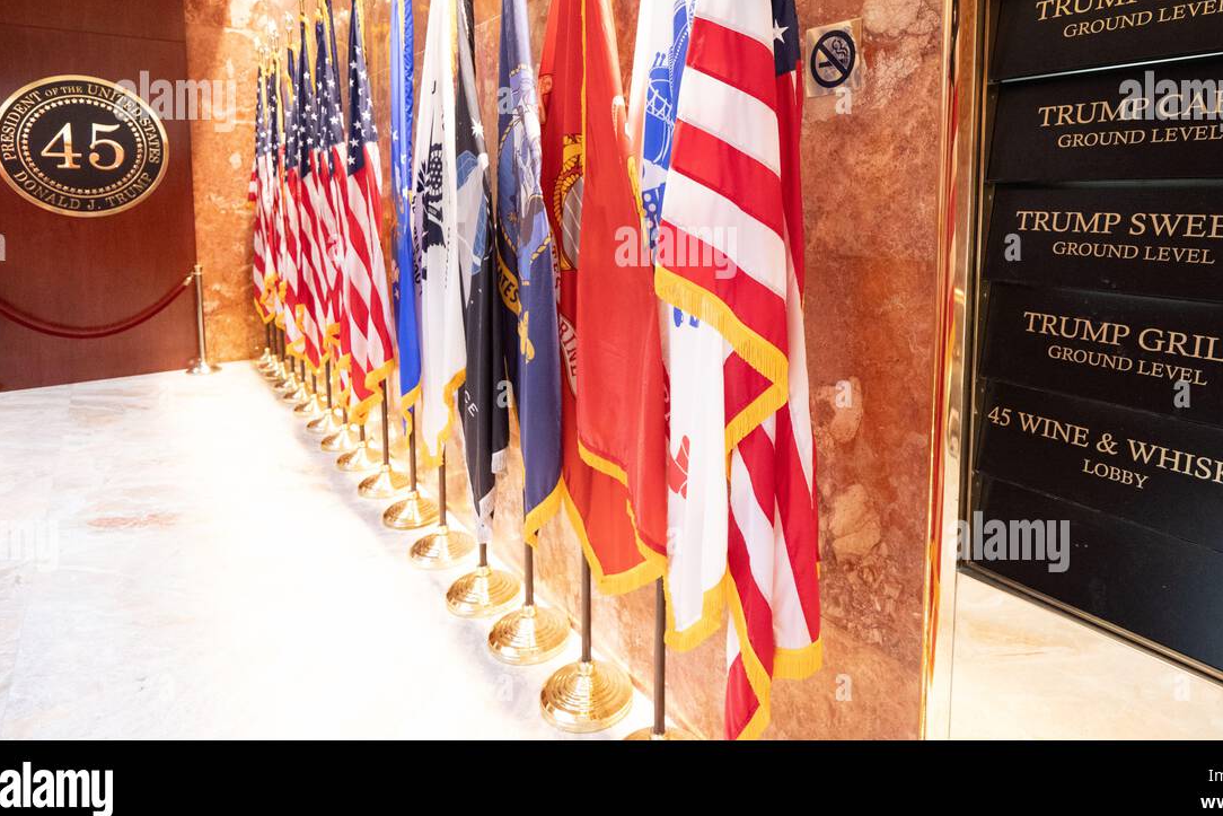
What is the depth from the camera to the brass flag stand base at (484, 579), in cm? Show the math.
Edges: (487, 547), (446, 605)
Actual size across the view ≈ 25.1 cm
Size in pixels = √((487 − 446)² + (605 − 547)²) = 71 px
Focal length ≈ 760 px
Distance = focal length × actual size ÷ size in pixels = 760 × 25.1 ÷ 71 = 268.7 cm
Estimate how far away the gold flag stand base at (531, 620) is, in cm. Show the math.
Edges: (532, 547), (491, 652)
Actual size across the view ≈ 35.8 cm
Size in pixels = √((532 − 491)² + (652 − 547)²) = 113 px
Distance = focal length × actual size ÷ size in pixels = 760 × 35.8 ÷ 113 = 240.8 cm
